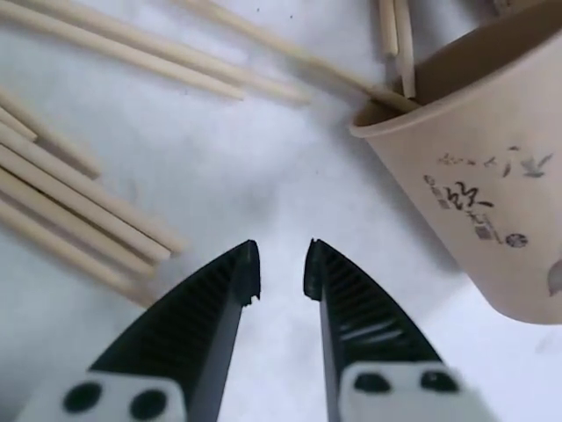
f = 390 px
Camera-wise, the surface at (235, 384) or the surface at (380, 295), which is closer?
=> The surface at (380, 295).
What's the z-distance of the surface at (382, 102) from the camera in centimetres?
=> 17.3 cm.
Next: the surface at (229, 263) or the surface at (299, 131), which is closer to the camera?
=> The surface at (229, 263).
